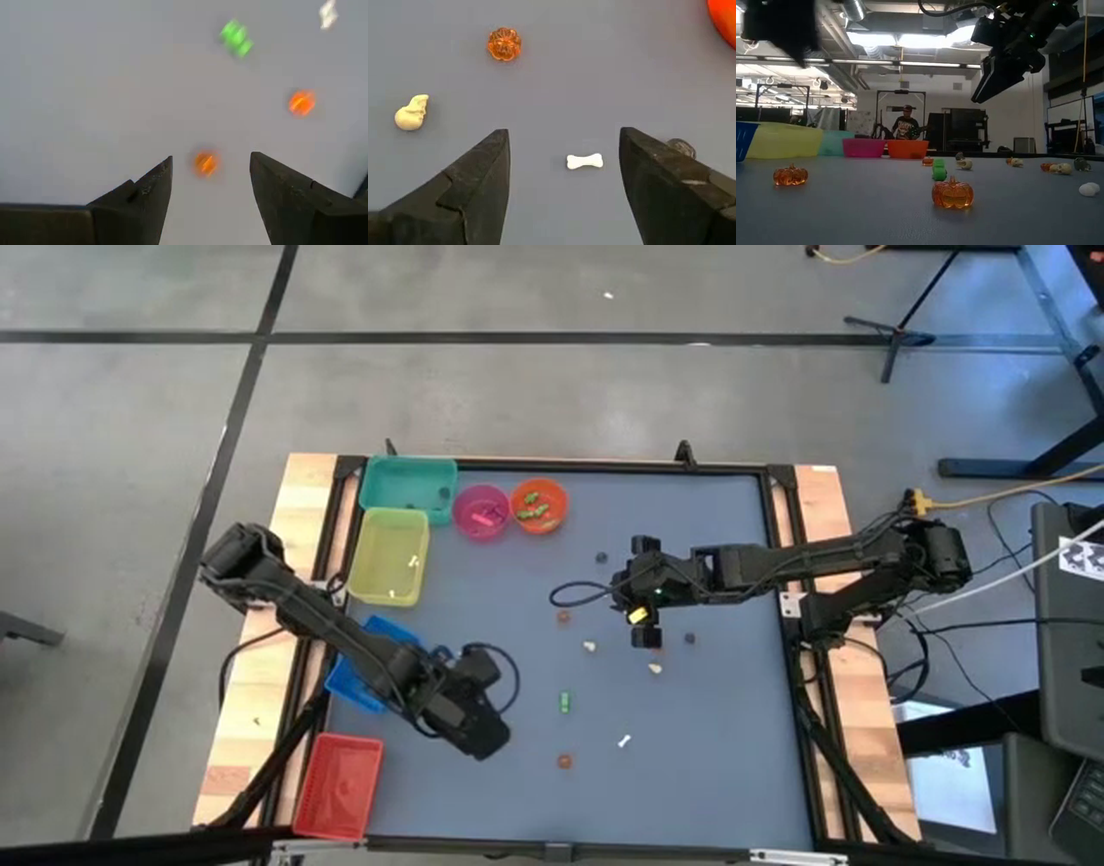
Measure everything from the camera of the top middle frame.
What width must the gripper clear to close on the white skull seen at column 411, row 114 in mm? Answer: 15
The white skull seen at column 411, row 114: how long in mm? Answer: 21
How far is it from the white skull seen at column 411, row 114 over to the white bone seen at column 584, row 161 in mm? Answer: 114
